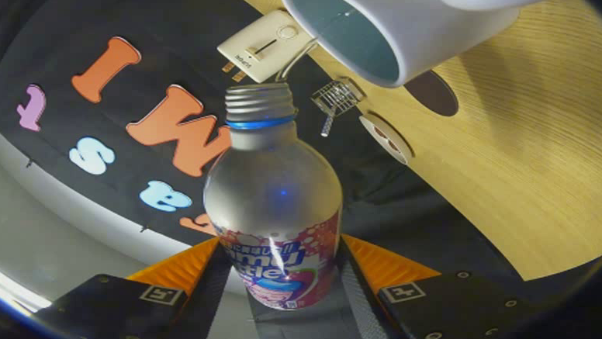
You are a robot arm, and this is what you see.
[request] Please report the distance between the lens and the silver bottle located at (272, 194). Give it in cm. Digits only.
[reply] 9.6
[request] Kindly provide the distance between the surface at (261, 289) and the surface at (278, 214). Give it in cm. Digits only.
[reply] 6.3
[request] Can you tell if the surface at (228, 29) is more than 160 cm away from the camera? Return a boolean.
[reply] false
[request] How far away does the surface at (243, 139) sit from the point where this was shot (cm)? Digits only.
[reply] 9.6
[request] Need depth of the surface at (127, 143) from the camera. Give it in cm. Digits only.
[reply] 80.8
[request] how far the surface at (243, 139) from the silver bottle located at (272, 194)
Give it in cm. Digits only.
[reply] 2.7
[request] How far apart, point to point, are the surface at (127, 143) and the surface at (385, 208) (cm)? Digits only.
[reply] 133.1
[request] Can you tell me whether the surface at (261, 289) or the surface at (385, 208) is closer to the camera?
[reply] surface at (261, 289)
